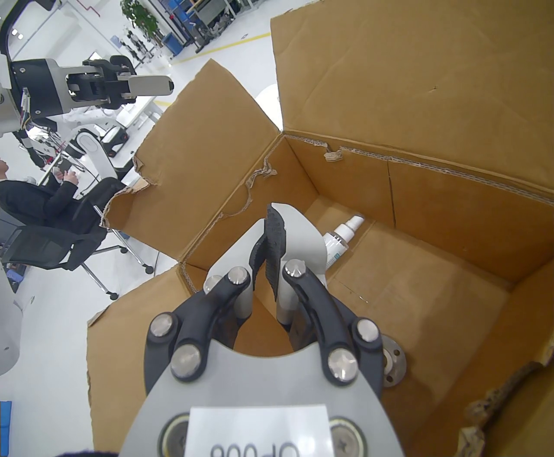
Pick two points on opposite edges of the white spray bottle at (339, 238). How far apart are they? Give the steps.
Actual size ≈ 3.2 cm
Edge pixels: (332, 231), (348, 246)
Size in pixels = √((348 − 332)² + (246 − 231)²) = 22 px
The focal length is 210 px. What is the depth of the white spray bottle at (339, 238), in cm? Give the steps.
Distance = focal length × actual size ÷ size in pixels = 210 × 3.2 ÷ 22 = 30.5 cm
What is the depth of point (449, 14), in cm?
10.6
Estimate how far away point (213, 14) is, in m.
3.630
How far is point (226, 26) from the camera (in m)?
3.809
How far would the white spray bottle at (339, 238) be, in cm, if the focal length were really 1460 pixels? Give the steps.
Distance = focal length × actual size ÷ size in pixels = 1460 × 3.2 ÷ 22 = 212.4 cm
